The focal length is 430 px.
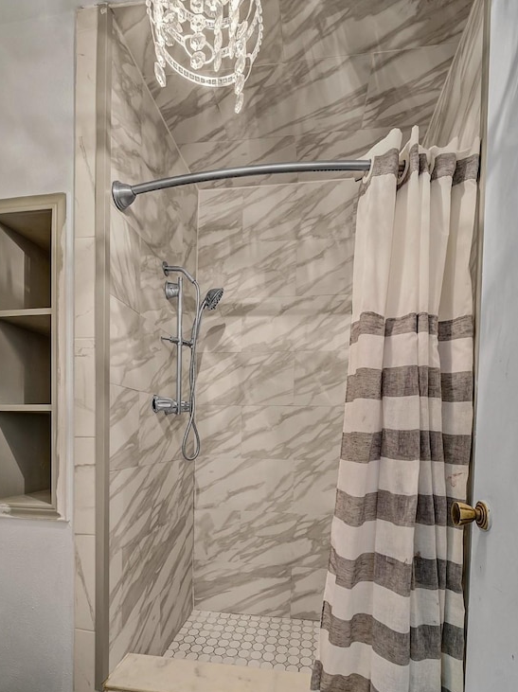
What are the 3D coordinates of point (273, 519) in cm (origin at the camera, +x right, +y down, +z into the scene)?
(7, 88, 211)

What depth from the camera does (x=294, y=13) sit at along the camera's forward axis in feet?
4.57

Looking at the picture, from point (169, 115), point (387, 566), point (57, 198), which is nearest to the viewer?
point (387, 566)

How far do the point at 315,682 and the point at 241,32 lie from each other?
170cm

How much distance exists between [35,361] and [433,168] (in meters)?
1.47

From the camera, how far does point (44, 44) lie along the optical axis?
1.44 metres

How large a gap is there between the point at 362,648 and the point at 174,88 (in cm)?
199

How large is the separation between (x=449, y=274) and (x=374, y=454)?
1.80 ft

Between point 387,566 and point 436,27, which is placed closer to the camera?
point 387,566

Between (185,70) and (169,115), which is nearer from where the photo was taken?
(185,70)

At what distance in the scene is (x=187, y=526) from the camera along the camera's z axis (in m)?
2.08

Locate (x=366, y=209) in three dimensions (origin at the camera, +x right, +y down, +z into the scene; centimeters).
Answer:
(30, -38, 122)

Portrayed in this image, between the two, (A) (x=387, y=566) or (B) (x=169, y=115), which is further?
(B) (x=169, y=115)

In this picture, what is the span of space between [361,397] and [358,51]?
1.22m

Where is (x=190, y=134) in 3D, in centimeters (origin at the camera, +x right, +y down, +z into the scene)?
(-30, -92, 194)

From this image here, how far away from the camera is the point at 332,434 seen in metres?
2.08

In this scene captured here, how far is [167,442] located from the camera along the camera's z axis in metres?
1.85

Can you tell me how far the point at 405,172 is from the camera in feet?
3.94

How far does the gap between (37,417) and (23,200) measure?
0.75 m

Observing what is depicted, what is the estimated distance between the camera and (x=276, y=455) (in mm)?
2129

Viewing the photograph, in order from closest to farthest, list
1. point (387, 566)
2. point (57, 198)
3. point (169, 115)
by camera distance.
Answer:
point (387, 566), point (57, 198), point (169, 115)

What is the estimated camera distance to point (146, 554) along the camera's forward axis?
5.27 feet

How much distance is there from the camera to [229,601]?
209 centimetres
